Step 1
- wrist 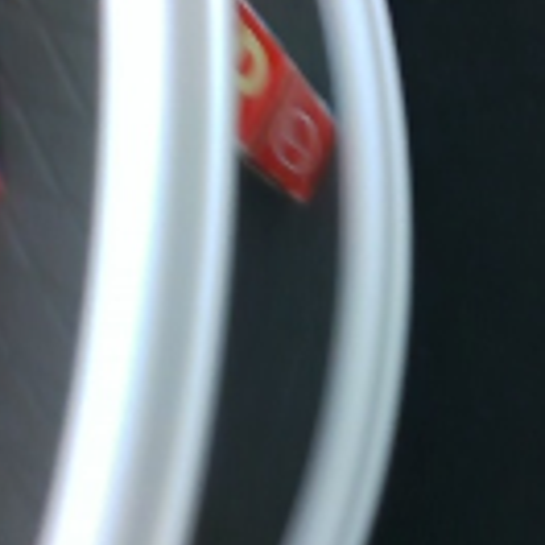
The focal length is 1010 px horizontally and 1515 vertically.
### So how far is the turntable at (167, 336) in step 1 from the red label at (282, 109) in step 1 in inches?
4.8 in

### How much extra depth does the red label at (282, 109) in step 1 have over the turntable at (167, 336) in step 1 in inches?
4.5 in

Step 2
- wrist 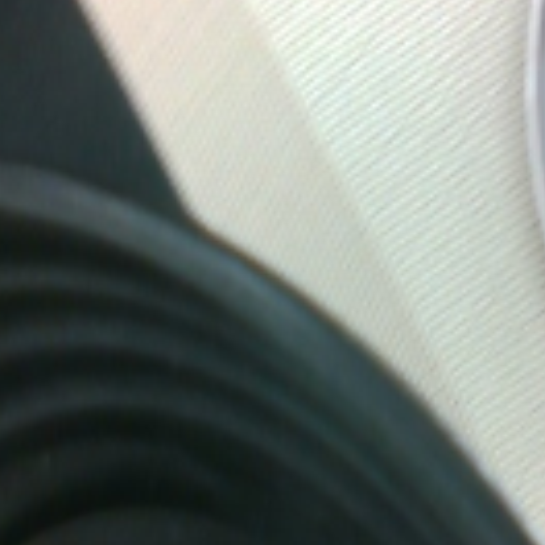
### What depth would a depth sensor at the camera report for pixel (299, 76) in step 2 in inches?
13.0 in

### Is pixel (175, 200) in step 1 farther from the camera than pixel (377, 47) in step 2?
no

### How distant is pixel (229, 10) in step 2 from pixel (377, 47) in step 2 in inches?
2.0 in

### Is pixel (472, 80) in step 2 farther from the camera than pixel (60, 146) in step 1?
yes

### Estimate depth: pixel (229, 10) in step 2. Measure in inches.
13.3 in

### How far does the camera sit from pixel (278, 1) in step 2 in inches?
13.1 in

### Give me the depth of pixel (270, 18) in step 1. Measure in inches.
12.4 in

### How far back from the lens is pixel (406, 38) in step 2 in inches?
12.7 in

